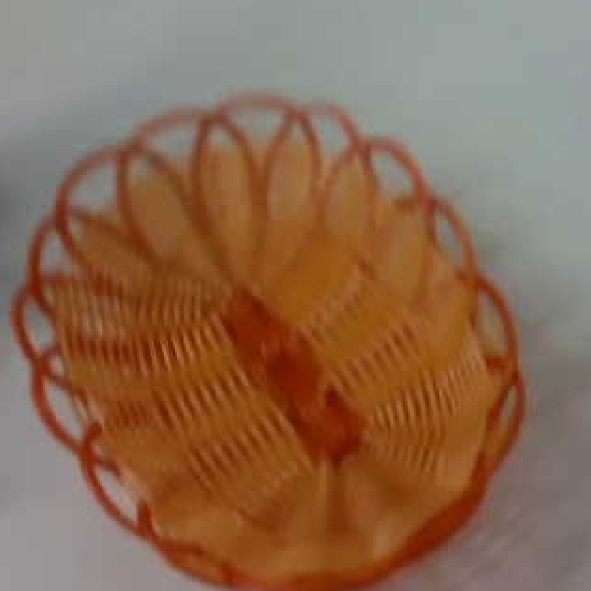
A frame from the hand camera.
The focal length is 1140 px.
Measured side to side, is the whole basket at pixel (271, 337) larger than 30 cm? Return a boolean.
False
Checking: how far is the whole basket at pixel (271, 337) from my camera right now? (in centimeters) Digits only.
35.4
